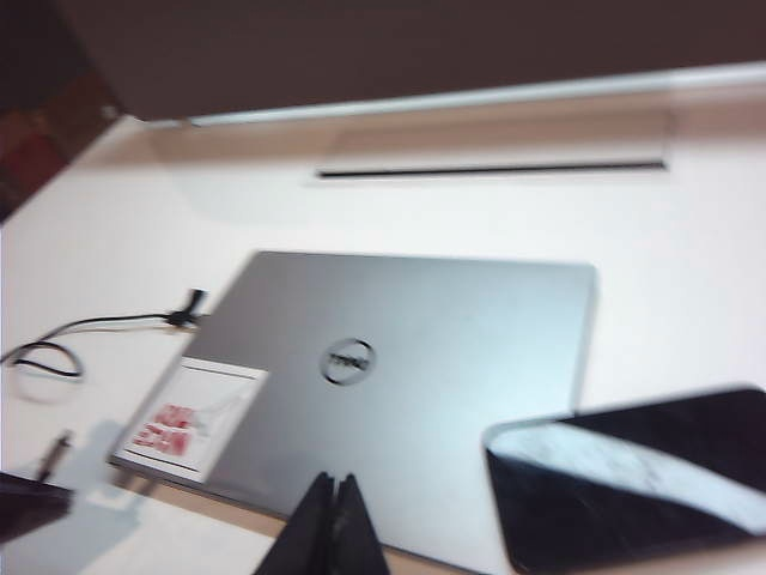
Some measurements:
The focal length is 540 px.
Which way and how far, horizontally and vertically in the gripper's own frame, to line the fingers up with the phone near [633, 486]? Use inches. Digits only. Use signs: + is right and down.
[5.4, 6.4]
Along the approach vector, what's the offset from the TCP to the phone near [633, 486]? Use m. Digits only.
0.135
